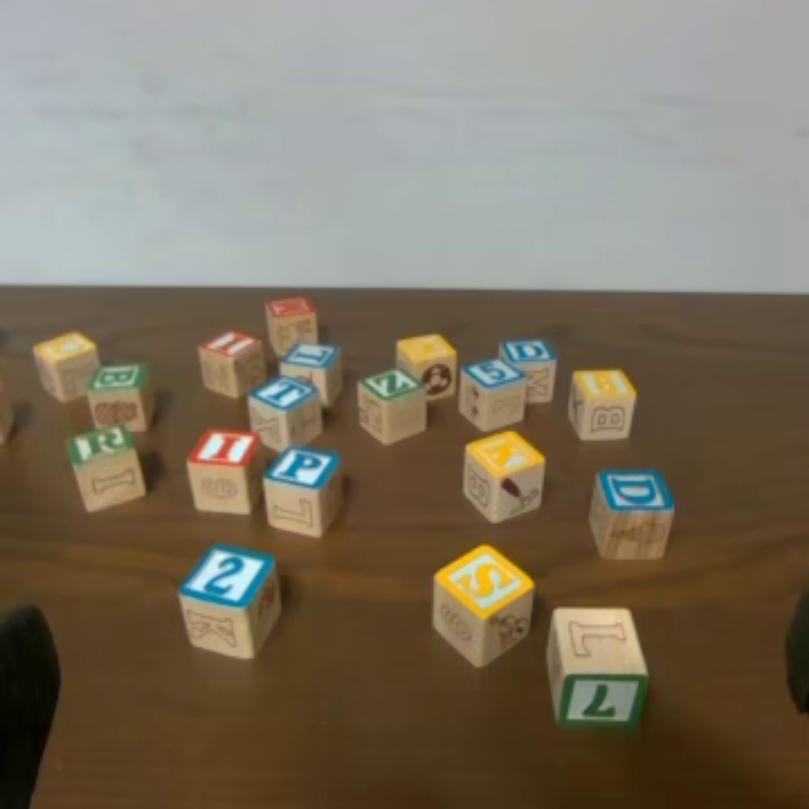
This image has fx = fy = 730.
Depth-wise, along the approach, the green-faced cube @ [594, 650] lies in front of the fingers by 127 mm.
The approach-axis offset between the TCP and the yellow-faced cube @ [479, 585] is 155 mm.
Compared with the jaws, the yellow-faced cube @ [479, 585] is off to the right.
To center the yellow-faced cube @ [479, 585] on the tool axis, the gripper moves 24 mm right and 110 mm down.
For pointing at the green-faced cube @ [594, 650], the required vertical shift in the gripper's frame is down.
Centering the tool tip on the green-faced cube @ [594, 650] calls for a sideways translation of 63 mm right.
